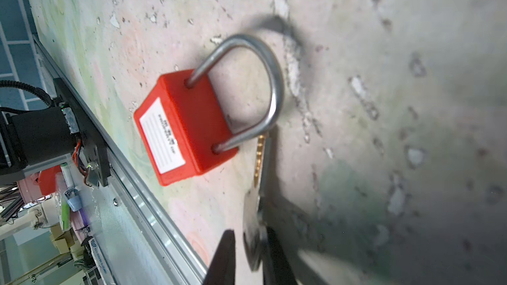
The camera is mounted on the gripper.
To touch the red padlock at <184, 129>, the robot must shift its gripper 2.2 centimetres left, 4.4 centimetres up and 1.2 centimetres forward.
With respect to the gripper tips, the lateral displacement of the key at <256, 187> is 0.5 centimetres right.
In the tool frame, the up-or-down offset from the tool line to the key at <256, 187> is 2.4 centimetres up.
